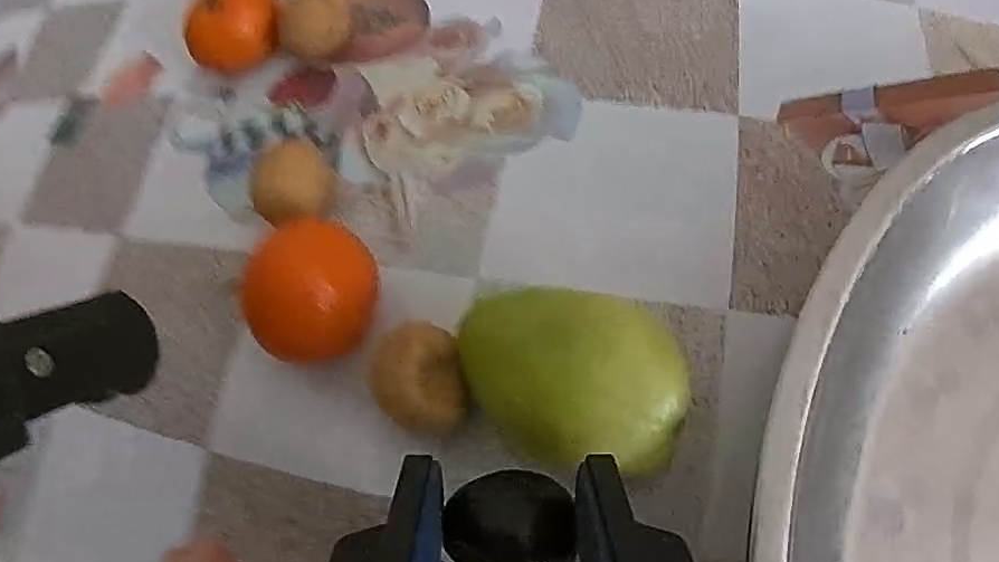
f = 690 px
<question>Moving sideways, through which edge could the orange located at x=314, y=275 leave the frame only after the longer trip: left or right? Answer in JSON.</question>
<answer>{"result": "right"}</answer>
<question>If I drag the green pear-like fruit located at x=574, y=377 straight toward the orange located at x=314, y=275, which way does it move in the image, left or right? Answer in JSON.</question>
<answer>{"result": "left"}</answer>
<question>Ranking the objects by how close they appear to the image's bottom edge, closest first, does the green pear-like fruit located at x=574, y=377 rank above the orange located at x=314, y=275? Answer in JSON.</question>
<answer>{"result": "yes"}</answer>
